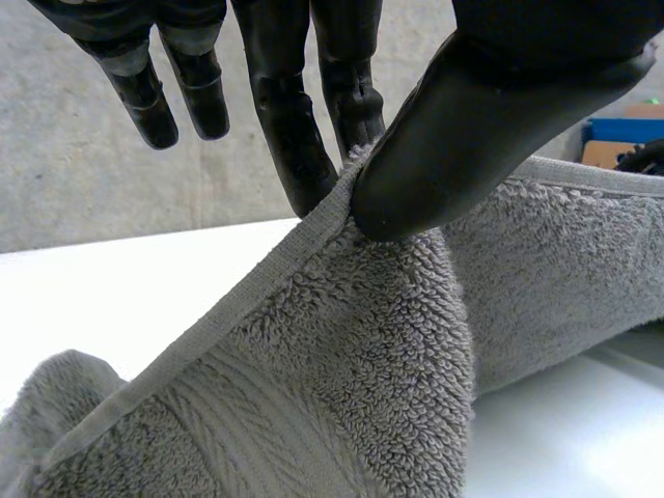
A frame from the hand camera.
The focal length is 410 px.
distance camera to the blue box near [623, 129] = 1.204 meters.
shallower of the spot at pixel [319, 126] and the spot at pixel [83, 342] = The spot at pixel [83, 342].
farthest of the spot at pixel [169, 226] and the spot at pixel [99, 281] = The spot at pixel [169, 226].
lens-to-spot at pixel [2, 169] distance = 0.523 meters.
